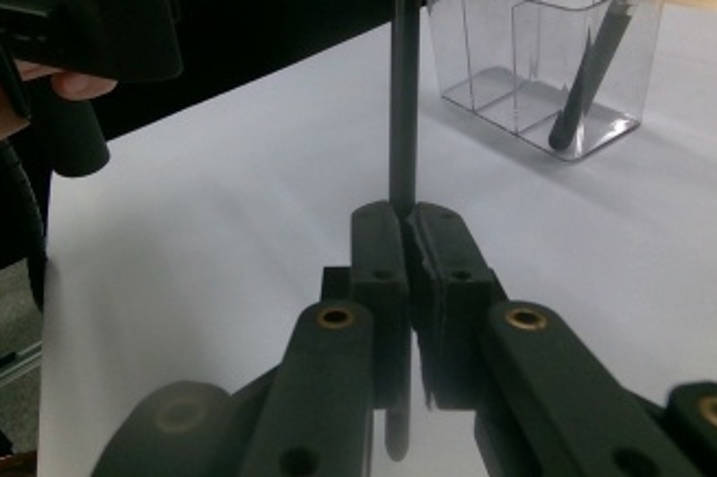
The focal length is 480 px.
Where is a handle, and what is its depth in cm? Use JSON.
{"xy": [403, 117], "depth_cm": 8.6}
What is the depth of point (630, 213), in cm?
22.5
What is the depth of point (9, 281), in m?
1.481
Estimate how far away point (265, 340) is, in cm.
21.9
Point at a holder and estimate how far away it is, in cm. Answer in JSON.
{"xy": [510, 44], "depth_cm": 25.4}
